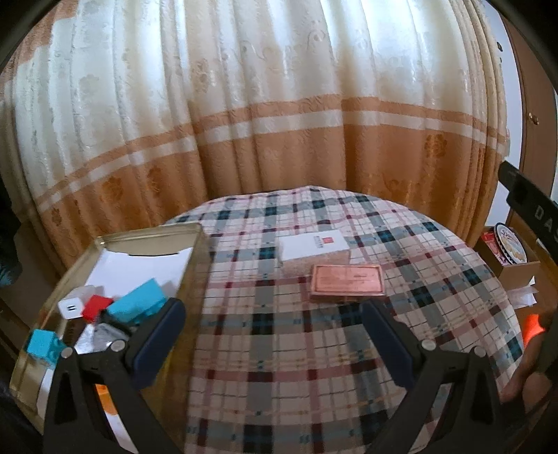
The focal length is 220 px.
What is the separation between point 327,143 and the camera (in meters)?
0.378

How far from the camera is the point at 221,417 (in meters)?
0.115

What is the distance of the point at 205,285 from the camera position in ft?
0.757

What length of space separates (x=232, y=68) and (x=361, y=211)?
369mm

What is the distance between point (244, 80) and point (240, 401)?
487mm

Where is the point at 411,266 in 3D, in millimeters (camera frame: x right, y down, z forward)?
(160, 32, 208)

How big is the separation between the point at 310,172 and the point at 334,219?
0.546 ft

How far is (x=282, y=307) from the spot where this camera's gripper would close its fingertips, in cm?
7.7

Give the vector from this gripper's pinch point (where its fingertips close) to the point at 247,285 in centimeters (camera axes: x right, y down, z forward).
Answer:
(-2.7, 1.6, 9.9)

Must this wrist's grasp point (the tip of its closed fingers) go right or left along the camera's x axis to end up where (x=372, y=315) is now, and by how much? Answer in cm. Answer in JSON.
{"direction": "right", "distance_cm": 4.9}

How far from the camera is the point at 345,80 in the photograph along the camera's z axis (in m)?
0.353

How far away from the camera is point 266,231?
315 mm

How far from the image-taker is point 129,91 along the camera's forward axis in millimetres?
316

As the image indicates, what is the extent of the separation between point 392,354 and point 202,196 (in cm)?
49.0

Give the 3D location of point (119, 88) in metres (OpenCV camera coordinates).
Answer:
(-0.351, -0.345, 0.298)

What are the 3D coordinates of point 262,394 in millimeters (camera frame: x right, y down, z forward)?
(-8, 117, 130)

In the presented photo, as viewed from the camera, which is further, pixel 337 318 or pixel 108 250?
pixel 108 250

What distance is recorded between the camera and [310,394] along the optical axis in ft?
0.412

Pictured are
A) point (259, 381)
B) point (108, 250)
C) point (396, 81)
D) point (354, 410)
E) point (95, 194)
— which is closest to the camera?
point (354, 410)

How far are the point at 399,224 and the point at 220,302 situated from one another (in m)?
0.262

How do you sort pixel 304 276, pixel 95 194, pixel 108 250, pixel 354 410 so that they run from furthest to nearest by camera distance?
pixel 95 194 > pixel 108 250 > pixel 304 276 > pixel 354 410

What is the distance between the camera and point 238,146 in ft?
1.378

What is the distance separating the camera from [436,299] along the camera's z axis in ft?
0.535

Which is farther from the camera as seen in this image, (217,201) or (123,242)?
(217,201)

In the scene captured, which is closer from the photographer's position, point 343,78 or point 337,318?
point 337,318

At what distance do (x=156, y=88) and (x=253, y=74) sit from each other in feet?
0.905

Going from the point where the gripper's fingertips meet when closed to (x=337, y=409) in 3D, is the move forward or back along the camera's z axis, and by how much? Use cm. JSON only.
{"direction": "back", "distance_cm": 1.9}
